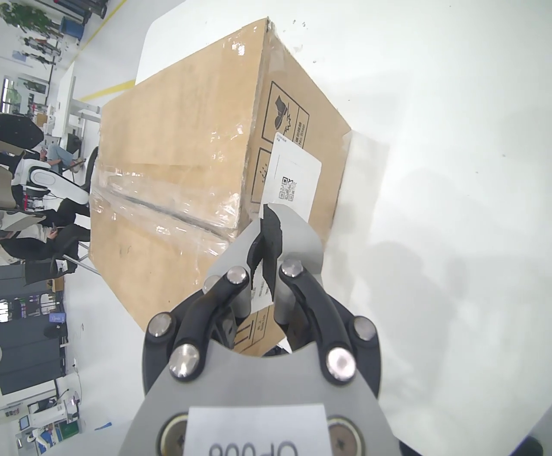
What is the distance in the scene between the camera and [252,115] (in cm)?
12.1

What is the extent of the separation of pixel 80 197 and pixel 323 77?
7.751 feet

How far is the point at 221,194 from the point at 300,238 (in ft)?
0.22

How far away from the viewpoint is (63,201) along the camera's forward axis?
6.089ft

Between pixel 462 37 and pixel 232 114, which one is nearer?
pixel 232 114

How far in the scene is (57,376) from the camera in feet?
12.13

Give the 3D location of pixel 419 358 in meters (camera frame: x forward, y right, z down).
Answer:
(0.183, 0.144, 0.134)

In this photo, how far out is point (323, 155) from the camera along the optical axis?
180 millimetres

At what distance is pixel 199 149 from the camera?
15.2 centimetres

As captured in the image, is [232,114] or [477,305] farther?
[477,305]

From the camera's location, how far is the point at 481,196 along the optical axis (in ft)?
0.53

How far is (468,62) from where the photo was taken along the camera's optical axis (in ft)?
0.53

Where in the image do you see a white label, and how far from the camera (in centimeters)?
(292,177), 15.6 centimeters

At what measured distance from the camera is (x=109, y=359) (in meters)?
2.42

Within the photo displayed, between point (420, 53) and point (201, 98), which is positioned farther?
point (420, 53)

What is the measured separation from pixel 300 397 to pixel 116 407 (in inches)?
148.27

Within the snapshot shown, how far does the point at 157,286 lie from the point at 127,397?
3102 mm

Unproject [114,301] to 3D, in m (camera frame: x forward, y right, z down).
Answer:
(2.296, -1.784, 0.960)
